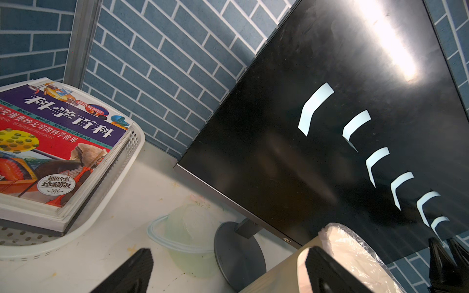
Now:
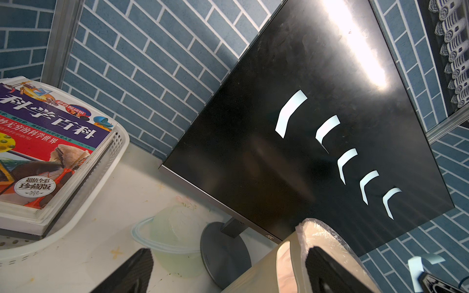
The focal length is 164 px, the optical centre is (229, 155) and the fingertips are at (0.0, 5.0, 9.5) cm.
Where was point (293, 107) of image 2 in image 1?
[317, 102]
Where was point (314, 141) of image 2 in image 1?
[341, 139]
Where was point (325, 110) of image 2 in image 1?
[354, 104]
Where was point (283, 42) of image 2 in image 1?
[309, 30]
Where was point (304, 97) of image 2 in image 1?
[330, 90]
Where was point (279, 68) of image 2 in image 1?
[303, 59]
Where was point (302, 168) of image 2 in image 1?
[324, 169]
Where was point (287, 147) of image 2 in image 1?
[310, 146]
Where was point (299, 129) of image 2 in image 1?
[324, 126]
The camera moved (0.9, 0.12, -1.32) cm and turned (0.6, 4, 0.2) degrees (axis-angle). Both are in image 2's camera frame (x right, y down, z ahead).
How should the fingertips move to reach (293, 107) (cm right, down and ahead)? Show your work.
In image 1: (317, 102)
Lens distortion: small
Without the rotation = (317, 102) rotated by (-0.6, -4, -0.2) degrees = (302, 105)
Parallax in x = 302 - 293 = 9 px, too small to triangulate
Estimated depth: about 25.8 cm
Right of the camera: about 9.9 cm
Down from the camera: about -7.1 cm
From the fingertips = (right, down, depth) - fingertips = (9.9, -7.1, 25.8) - (0.0, 5.0, 9.5) = (9.9, -12.1, 16.3) cm
Would closing now pinch that exact spot? no
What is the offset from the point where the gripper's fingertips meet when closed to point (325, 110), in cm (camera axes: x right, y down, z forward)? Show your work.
In image 1: (354, 104)
Lens distortion: small, but non-square pixels can throw off triangulation
Estimated depth: about 26.5 cm
Right of the camera: about 15.4 cm
Down from the camera: about -6.9 cm
From the fingertips = (right, down, depth) - fingertips = (15.4, -6.9, 26.5) - (0.0, 5.0, 9.5) = (15.4, -11.9, 17.0) cm
Would closing now pinch that exact spot? no
